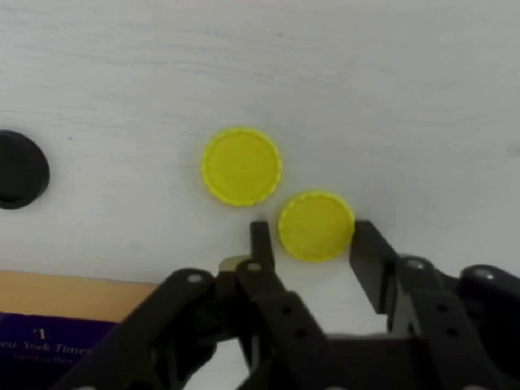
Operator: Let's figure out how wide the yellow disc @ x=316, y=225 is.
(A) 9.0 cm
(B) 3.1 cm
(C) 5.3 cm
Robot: B
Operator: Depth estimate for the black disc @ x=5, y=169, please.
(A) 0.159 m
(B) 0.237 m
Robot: A
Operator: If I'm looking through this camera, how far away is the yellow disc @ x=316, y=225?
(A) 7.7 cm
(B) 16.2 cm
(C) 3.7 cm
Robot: B
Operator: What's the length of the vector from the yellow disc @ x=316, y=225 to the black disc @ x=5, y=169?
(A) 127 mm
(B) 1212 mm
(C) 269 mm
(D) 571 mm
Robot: A
